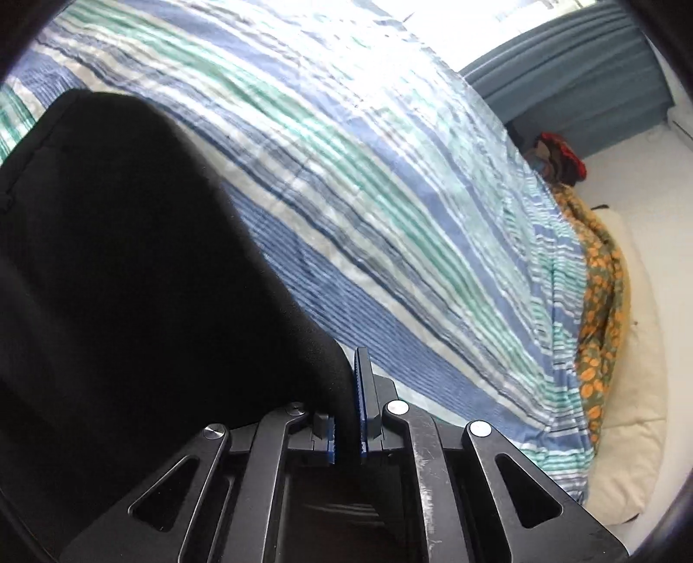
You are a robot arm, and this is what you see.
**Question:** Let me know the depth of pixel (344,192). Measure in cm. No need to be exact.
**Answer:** 24 cm

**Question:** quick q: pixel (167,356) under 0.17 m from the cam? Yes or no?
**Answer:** yes

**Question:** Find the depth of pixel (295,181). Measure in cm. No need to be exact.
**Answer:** 21 cm

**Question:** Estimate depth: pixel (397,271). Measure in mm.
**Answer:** 253 mm

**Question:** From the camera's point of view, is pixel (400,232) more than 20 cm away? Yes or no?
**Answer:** yes

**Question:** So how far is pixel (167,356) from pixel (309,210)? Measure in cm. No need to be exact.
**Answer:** 15 cm

